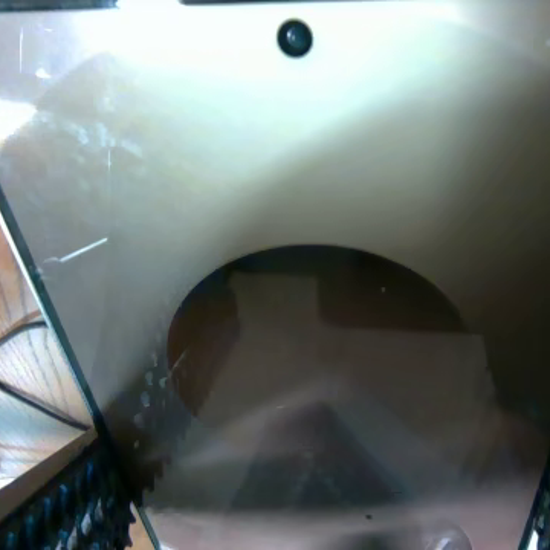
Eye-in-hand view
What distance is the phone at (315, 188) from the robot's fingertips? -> It's 5.3 cm.
